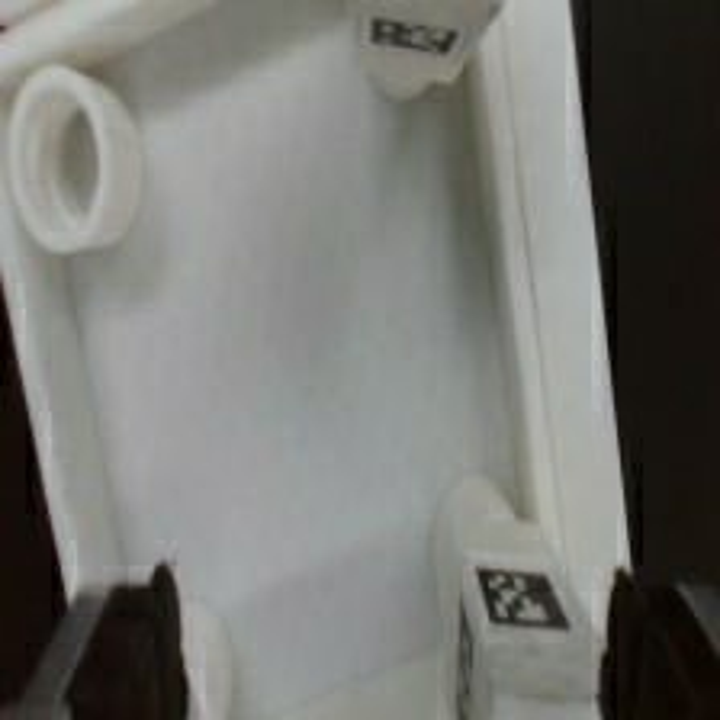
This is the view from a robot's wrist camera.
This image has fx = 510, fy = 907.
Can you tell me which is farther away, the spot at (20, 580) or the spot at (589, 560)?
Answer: spot at (20, 580)
